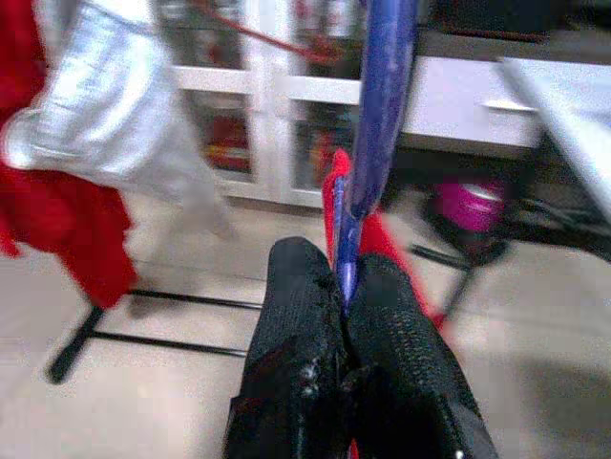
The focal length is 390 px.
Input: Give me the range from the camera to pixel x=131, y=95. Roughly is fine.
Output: Roughly 43 cm.
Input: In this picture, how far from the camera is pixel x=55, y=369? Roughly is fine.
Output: Roughly 82 cm.
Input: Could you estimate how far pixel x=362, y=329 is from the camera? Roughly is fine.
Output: Roughly 6 cm.
